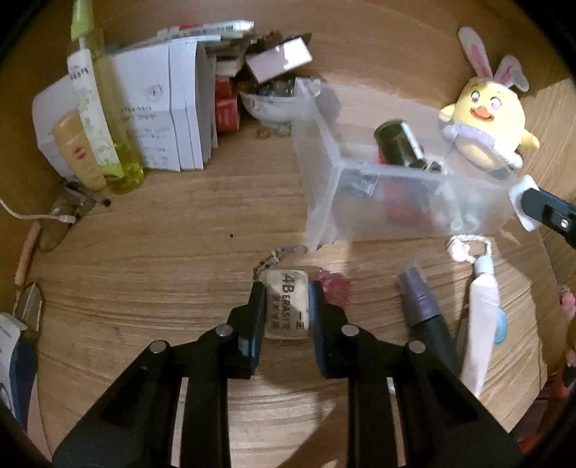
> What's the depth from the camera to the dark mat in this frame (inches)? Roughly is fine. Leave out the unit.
Not in the image
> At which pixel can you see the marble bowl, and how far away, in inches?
(266,104), 9 in
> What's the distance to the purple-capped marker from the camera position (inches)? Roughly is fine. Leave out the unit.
5
